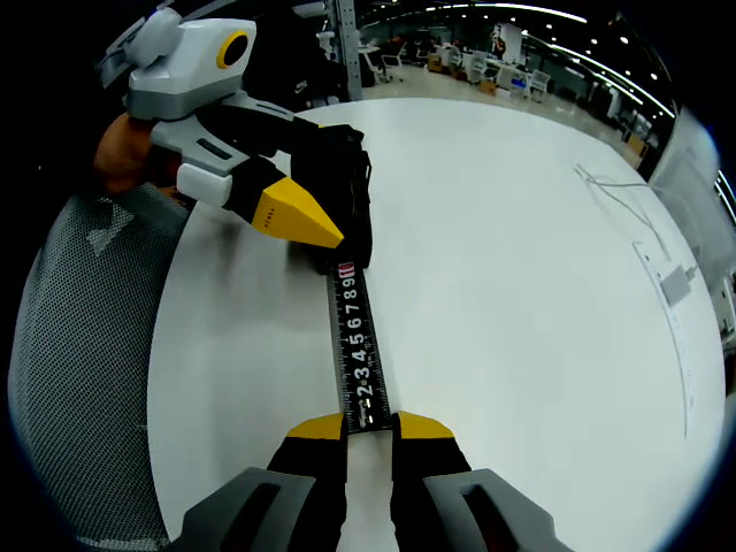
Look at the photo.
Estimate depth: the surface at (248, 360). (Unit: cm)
14.3 cm.
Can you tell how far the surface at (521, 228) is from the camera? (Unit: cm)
17.9 cm.
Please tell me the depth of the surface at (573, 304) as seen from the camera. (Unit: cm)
14.4 cm.
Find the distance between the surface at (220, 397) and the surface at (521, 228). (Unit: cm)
27.1 cm.
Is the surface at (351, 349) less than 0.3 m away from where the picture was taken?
Yes.
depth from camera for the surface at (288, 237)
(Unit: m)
0.128 m.
